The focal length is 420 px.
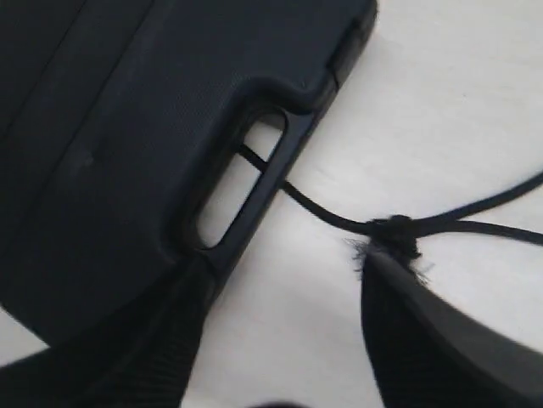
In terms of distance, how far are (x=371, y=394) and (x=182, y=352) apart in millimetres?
187

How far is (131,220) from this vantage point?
0.206 meters

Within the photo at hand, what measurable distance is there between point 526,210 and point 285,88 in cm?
16.6

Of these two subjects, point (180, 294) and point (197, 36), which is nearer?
point (180, 294)

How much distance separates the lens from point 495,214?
0.253 m

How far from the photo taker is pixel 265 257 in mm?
261

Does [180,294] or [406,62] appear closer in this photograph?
[180,294]

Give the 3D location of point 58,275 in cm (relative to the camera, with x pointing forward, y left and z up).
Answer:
(20.8, 10.4, -4.4)

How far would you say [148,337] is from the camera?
0.236 feet

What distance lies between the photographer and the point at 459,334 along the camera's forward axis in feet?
0.246

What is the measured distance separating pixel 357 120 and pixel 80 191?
16.8 cm

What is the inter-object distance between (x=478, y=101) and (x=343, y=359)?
17.9 centimetres

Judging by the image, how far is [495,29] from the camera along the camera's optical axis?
270 millimetres

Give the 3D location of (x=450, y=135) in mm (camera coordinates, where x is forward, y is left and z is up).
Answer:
(263, -112, 32)

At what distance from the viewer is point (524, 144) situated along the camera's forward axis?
0.260 meters

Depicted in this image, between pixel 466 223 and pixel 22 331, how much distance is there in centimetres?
27.6

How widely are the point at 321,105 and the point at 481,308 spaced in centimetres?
15.4

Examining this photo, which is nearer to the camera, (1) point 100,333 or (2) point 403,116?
(1) point 100,333

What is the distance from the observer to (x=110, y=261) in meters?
0.205

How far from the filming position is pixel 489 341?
7.3cm

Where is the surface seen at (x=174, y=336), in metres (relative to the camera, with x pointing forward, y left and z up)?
(0.089, 0.020, -0.031)
